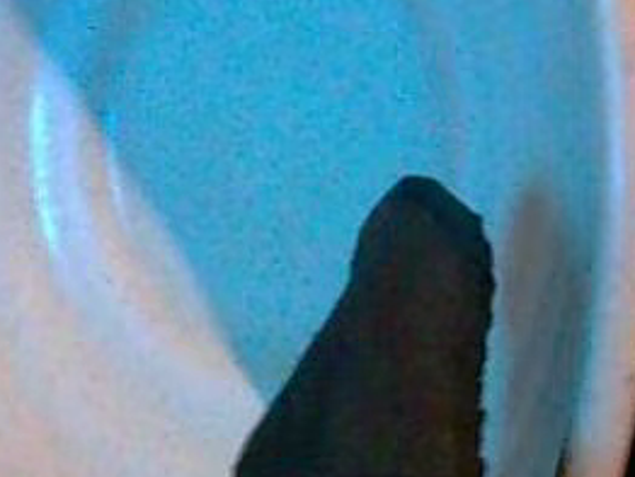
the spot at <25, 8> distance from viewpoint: 0.16 m.
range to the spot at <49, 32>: 0.16 m.
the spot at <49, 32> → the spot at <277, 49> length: 0.05 m.
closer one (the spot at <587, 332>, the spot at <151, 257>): The spot at <587, 332>.
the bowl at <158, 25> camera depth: 0.15 m.
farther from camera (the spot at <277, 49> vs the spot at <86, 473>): The spot at <86, 473>.
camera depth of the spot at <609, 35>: 0.06 m.
